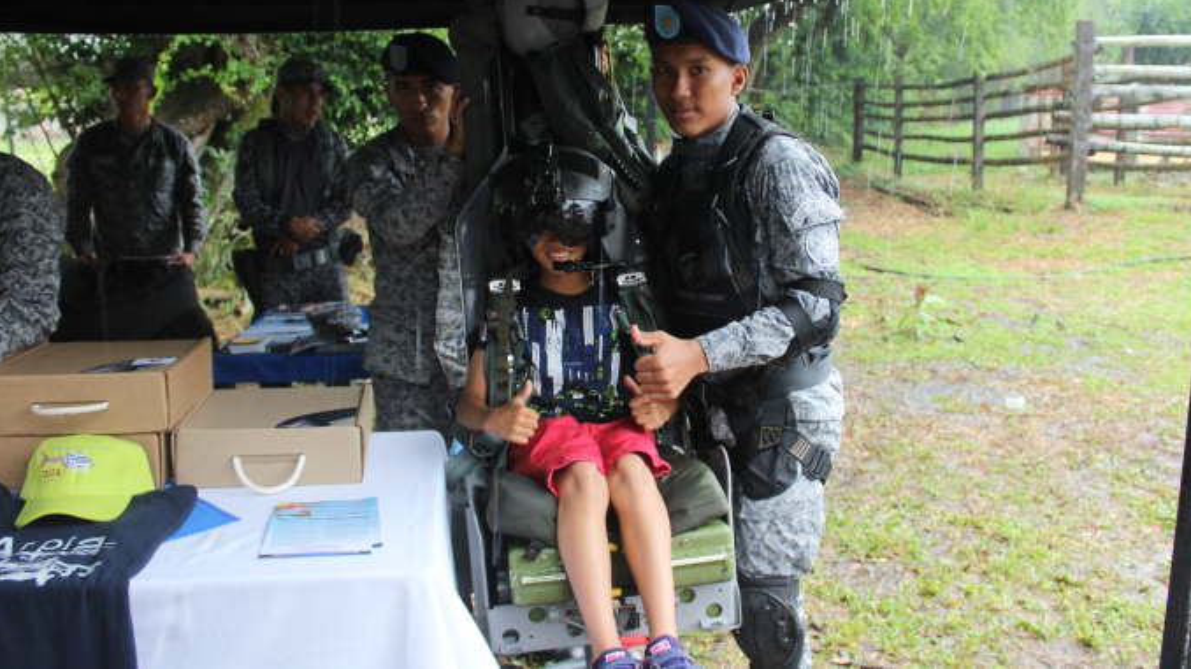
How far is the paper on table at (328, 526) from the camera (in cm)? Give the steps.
Endpoints: (259, 550), (382, 543)
Actual size ≈ 25.9 cm
Size in pixels = √((382 − 259)² + (550 − 543)²) = 123 px
Focal length ≈ 850 px
Depth = focal length × actual size ÷ size in pixels = 850 × 25.9 ÷ 123 = 179.0 cm
